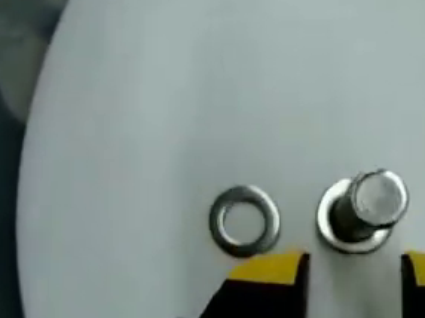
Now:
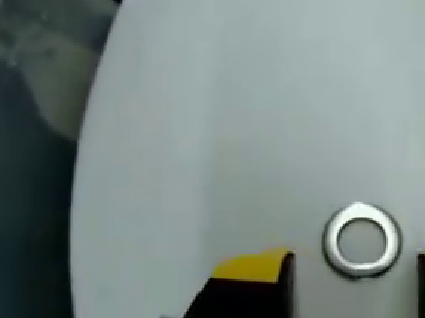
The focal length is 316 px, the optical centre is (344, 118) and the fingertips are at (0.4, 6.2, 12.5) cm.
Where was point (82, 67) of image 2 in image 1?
[35, 54]
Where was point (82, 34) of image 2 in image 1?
[35, 23]
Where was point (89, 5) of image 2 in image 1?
out of view
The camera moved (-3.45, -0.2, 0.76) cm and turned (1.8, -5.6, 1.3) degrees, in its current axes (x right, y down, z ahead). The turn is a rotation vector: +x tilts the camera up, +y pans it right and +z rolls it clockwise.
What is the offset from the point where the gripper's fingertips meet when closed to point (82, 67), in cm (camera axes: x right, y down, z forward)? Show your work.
Match in image 1: (35, 54)
Lens distortion: too large to triangulate
Depth by eye ≈ 17.9 cm
Right of the camera ≈ -20.2 cm
Down from the camera ≈ -3.9 cm
Offset = (right, down, depth) - fingertips = (-20.2, -3.9, 17.9) - (0.4, 6.2, 12.5) = (-20.6, -10.1, 5.4) cm
Between the fingers? no
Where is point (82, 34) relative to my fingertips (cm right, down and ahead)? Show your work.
Match in image 1: (35, 23)
Lens distortion: too large to triangulate
Depth by eye ≈ 17.9 cm
Right of the camera ≈ -20.7 cm
Down from the camera ≈ -6.6 cm
Offset = (right, down, depth) - fingertips = (-20.7, -6.6, 17.9) - (0.4, 6.2, 12.5) = (-21.1, -12.8, 5.4) cm
Between the fingers? no
